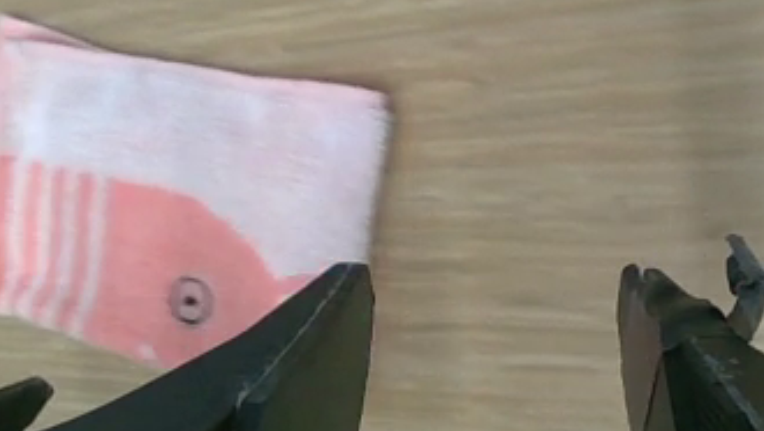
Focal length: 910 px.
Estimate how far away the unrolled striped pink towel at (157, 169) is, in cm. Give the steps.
True size ≈ 12.8 cm
Edge pixels: (121, 351), (179, 63)
Size in the image = sqrt((179 - 121)^2 + (351 - 63)^2) = 294 px
Distance from the camera = focal length * true size / size in the image = 910 * 12.8 / 294 = 39.6 cm
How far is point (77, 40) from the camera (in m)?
0.42
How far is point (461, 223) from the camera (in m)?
0.34
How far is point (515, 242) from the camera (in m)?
0.33
